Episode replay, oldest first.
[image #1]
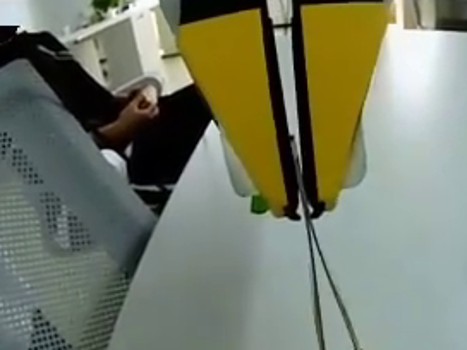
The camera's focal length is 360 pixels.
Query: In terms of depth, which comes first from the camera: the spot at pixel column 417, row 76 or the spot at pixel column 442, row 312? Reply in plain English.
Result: The spot at pixel column 442, row 312 is nearer the lens.
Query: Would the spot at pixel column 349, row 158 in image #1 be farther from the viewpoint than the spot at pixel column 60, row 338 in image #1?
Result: No
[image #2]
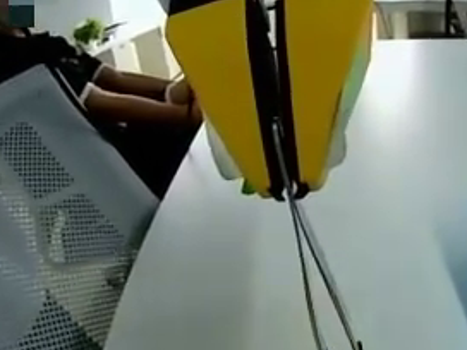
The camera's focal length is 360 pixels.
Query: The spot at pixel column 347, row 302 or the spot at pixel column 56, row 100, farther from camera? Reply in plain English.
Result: The farther one is the spot at pixel column 56, row 100.
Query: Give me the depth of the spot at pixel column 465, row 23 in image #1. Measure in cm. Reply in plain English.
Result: Its depth is about 201.3 cm.
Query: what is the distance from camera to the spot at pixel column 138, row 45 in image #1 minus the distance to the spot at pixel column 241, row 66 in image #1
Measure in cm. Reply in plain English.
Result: The spot at pixel column 138, row 45 in image #1 is 308.0 cm farther back.
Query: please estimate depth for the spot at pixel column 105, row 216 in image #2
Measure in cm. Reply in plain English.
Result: The depth is 27.9 cm.
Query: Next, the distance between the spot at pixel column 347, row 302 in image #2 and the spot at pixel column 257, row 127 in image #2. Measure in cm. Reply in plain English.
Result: Looks like 13.4 cm.
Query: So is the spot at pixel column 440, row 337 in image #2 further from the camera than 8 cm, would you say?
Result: Yes
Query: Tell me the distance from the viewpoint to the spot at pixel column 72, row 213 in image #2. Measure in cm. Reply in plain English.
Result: Around 26.0 cm.
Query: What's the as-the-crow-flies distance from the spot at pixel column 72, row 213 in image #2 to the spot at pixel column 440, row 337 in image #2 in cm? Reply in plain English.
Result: 25.6 cm or so.
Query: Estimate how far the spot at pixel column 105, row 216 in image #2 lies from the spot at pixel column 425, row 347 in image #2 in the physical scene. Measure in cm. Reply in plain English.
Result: They're about 24.2 cm apart.
